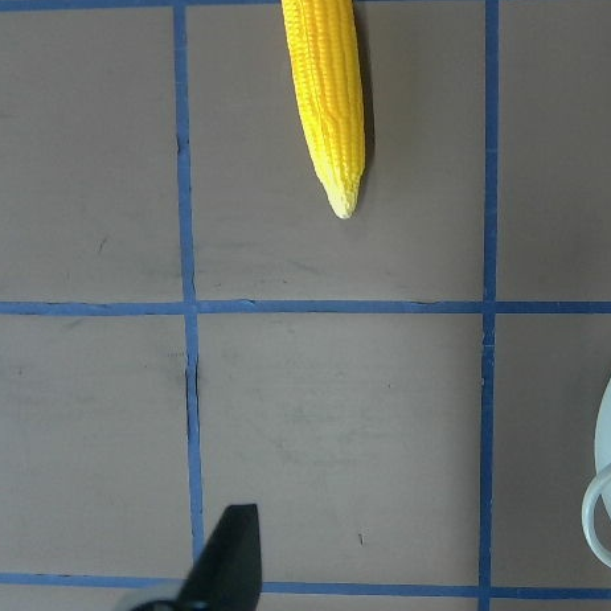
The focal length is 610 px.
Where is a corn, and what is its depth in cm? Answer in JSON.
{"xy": [325, 89], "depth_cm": 43.2}
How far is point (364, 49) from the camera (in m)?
0.47
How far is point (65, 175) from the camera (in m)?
0.49
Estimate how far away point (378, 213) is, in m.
0.48
